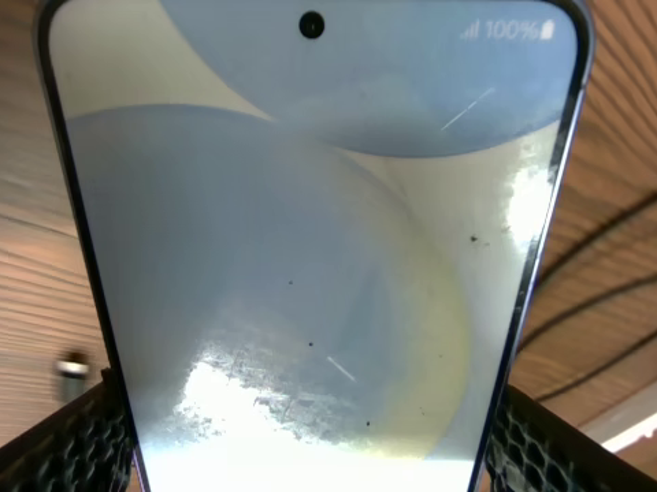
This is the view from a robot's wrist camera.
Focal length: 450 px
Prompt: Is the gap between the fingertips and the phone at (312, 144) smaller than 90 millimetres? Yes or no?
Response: Yes

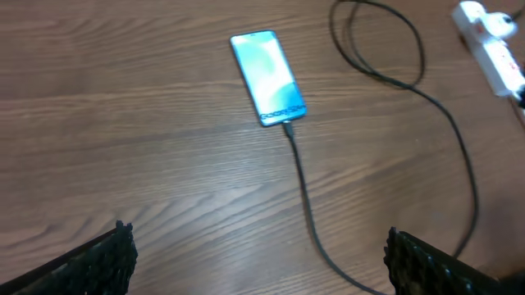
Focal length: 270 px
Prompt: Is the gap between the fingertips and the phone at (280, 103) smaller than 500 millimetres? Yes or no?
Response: Yes

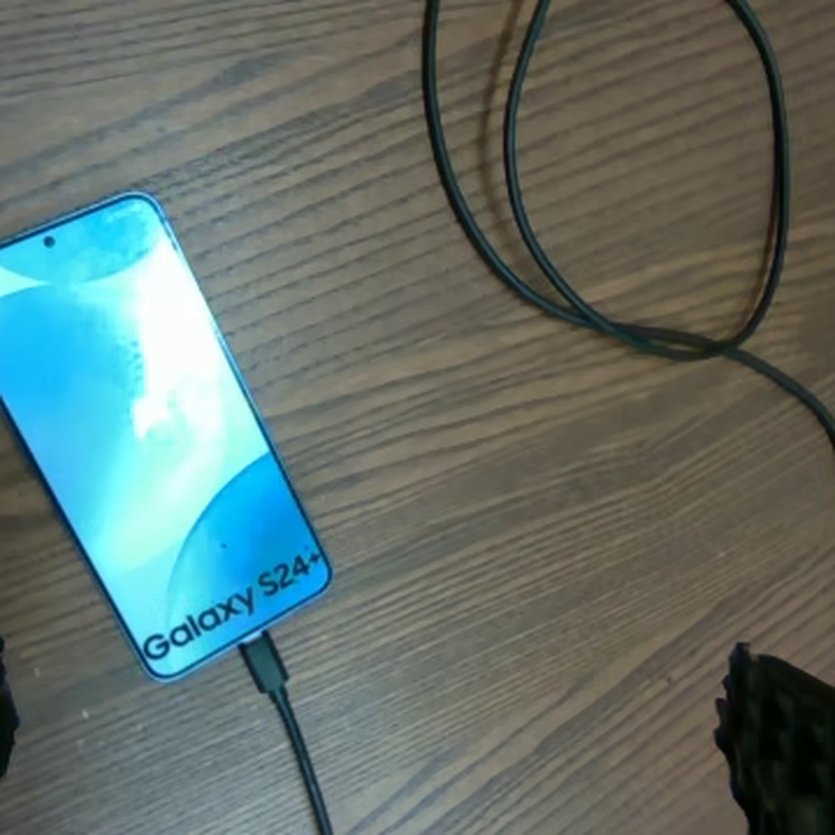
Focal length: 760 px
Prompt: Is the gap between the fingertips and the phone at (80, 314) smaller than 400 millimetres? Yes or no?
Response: Yes

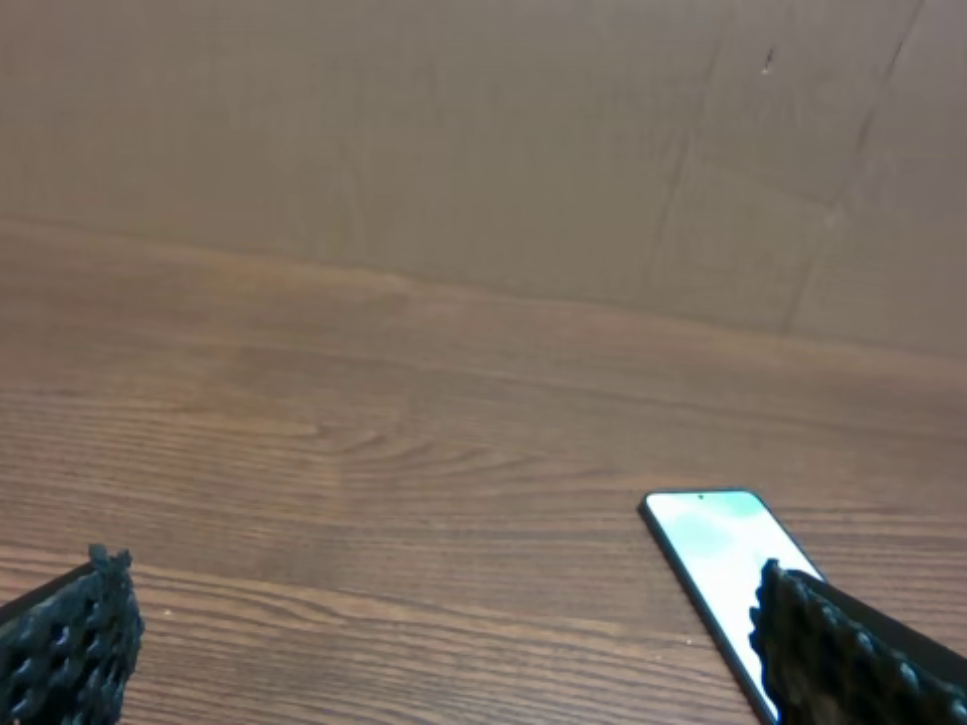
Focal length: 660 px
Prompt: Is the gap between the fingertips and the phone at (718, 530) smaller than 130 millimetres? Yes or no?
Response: No

